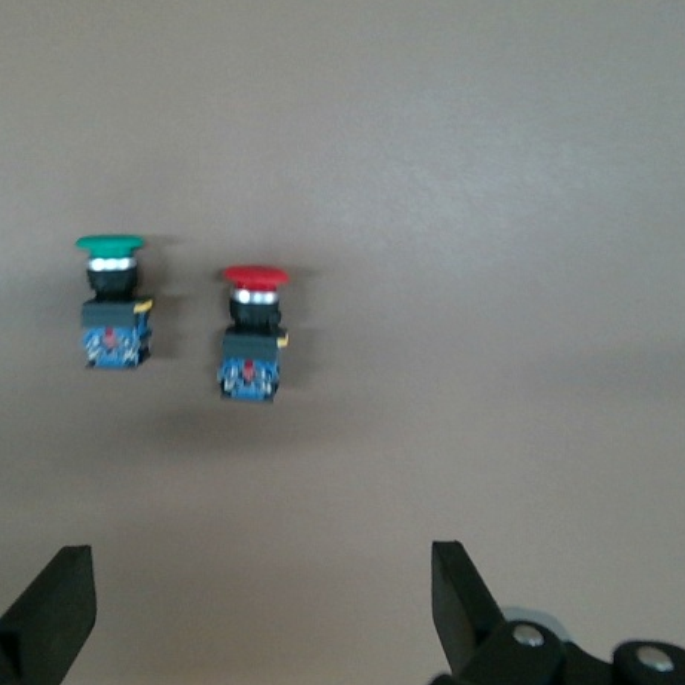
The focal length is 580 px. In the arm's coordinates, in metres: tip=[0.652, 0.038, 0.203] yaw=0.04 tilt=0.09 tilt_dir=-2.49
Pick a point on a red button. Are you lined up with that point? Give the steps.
Red button: at (254, 335)
Going straight down, the gripper lands at: (304, 382)
Error right in the image: about -0.028 m
Error up in the image: about 0.034 m
Image right, in the arm's axes = (cos(yaw), sin(yaw)) = (cos(0.04), sin(0.04)) = (0.999, 0.040)
Image up, in the arm's axes = (-sin(yaw), cos(yaw)) = (-0.040, 0.999)
Move = error right * image right + error up * image up = -0.028 * (0.999, 0.040) + 0.034 * (-0.040, 0.999) = (-0.029, 0.033) m
New position = tip + move = (0.652, 0.038) + (-0.029, 0.033) = (0.623, 0.071) m
Distance to move = sqrt((-0.029)^2 + 0.033^2) = 0.044 m
Lined up (within 0.02 m)? 0.044 >= 0.02, so no
